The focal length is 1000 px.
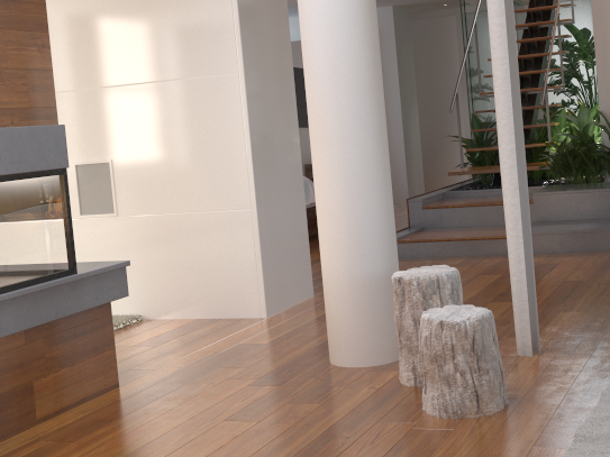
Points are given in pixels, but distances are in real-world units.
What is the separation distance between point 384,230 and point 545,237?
2.91 m

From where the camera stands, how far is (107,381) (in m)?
4.21

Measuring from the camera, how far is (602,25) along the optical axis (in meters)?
7.55

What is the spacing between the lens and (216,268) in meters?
5.56

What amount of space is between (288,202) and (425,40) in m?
7.61

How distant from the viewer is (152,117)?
561 centimetres

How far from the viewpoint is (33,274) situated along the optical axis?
384 centimetres

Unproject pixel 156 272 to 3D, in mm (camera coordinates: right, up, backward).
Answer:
(-823, -241, -5725)

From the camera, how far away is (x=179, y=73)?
18.0 feet

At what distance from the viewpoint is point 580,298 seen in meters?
5.10

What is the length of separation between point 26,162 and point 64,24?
2.21 meters

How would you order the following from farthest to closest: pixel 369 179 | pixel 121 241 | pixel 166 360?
pixel 121 241
pixel 166 360
pixel 369 179

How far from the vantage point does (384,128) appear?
415cm

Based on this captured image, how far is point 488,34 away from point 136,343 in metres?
6.43

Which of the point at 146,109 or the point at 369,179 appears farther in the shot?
the point at 146,109

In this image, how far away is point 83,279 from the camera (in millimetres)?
4068

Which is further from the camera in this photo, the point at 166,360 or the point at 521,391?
the point at 166,360

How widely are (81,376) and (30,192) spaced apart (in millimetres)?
765

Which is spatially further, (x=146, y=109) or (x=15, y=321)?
(x=146, y=109)

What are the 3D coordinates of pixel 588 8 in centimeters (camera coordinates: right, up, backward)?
(344, 268, -1173)

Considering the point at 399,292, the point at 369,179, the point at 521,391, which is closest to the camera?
the point at 521,391

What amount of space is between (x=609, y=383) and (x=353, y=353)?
1.10 meters

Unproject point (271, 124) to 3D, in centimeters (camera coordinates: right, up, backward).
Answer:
(-19, 58, -559)
